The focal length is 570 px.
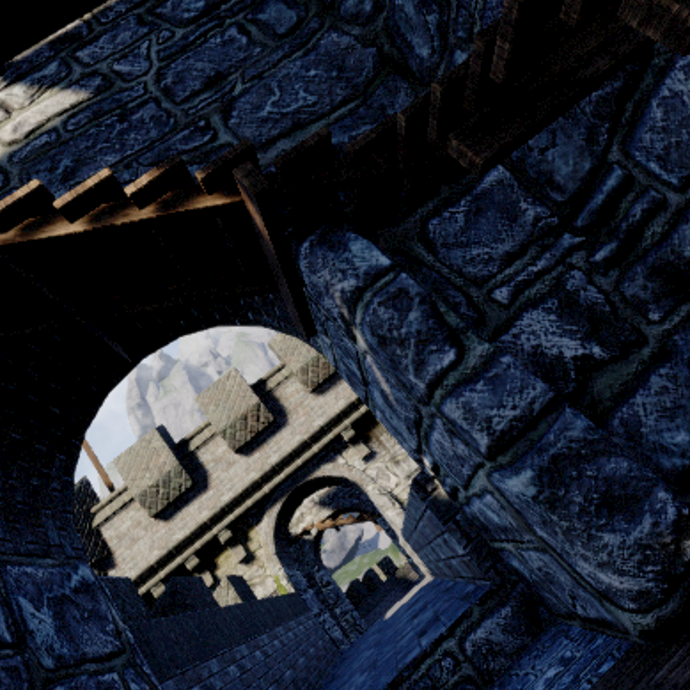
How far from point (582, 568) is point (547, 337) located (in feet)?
4.03

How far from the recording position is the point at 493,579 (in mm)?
4629

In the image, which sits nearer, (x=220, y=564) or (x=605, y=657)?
(x=605, y=657)

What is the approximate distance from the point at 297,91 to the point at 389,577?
29918mm

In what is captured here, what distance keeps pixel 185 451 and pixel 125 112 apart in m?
11.9

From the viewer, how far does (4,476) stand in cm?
430

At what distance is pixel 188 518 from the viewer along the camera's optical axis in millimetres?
14319

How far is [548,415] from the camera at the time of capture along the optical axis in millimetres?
2920

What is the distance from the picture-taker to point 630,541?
2682mm

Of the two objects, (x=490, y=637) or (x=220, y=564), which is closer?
(x=490, y=637)

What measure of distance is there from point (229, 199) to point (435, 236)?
1.36 metres

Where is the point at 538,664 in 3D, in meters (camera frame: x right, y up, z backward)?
(1.30, -2.15, -3.95)

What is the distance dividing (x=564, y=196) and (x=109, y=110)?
3.38m

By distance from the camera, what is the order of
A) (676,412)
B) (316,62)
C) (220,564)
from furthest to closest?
(220,564) > (316,62) > (676,412)

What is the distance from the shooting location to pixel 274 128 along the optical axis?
4068mm

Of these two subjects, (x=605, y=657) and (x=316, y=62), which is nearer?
(x=605, y=657)

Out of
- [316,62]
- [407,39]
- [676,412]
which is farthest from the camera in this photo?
[316,62]

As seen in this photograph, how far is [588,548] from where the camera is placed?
108 inches

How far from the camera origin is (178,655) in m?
5.45

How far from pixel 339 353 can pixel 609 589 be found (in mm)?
2542

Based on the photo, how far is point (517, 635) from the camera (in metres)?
4.47

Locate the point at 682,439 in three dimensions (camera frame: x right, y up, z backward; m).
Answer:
(1.77, -0.49, -3.07)

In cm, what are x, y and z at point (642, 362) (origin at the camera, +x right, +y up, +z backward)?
(166, -10, -323)
